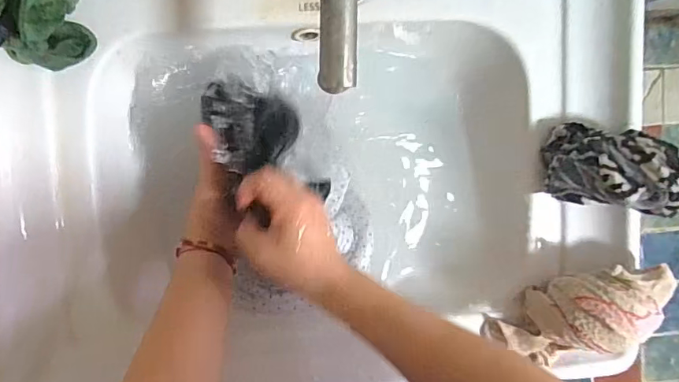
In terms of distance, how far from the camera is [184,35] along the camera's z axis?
0.43 meters

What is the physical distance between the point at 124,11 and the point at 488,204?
1.366 feet

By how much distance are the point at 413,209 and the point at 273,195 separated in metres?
0.21

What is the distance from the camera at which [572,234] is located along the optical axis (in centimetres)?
52.9

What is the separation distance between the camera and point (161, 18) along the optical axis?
0.42 meters

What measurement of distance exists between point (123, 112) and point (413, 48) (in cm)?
31.2

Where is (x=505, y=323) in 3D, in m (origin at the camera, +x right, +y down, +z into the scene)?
(0.160, 0.129, 0.516)

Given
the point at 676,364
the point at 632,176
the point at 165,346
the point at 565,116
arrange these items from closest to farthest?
the point at 165,346 → the point at 632,176 → the point at 565,116 → the point at 676,364

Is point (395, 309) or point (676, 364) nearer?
point (395, 309)

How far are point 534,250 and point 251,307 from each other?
0.968ft

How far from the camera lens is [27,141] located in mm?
395

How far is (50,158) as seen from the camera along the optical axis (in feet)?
1.34

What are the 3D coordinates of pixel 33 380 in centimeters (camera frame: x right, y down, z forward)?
(-27.3, 16.9, 41.0)

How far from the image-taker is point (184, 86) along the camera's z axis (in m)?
0.47

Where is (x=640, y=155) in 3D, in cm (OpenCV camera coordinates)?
(25.5, -3.2, 45.7)

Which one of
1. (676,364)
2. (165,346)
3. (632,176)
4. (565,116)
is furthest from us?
(676,364)

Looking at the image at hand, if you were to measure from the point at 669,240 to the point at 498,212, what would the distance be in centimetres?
124.5

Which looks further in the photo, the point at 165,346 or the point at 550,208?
the point at 550,208

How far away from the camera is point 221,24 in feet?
1.42

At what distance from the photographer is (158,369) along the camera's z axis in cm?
36.7

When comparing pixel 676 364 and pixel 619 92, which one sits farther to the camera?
pixel 676 364

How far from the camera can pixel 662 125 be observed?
1.49m

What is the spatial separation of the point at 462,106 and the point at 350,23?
261 millimetres
